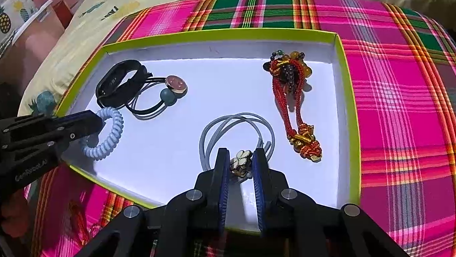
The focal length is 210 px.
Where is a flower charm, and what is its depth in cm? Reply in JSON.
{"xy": [241, 163], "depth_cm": 12.6}
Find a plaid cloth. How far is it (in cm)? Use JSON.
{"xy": [394, 44], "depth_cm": 17.5}
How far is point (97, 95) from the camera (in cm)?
18.4
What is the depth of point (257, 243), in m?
0.103
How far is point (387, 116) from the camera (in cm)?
13.4
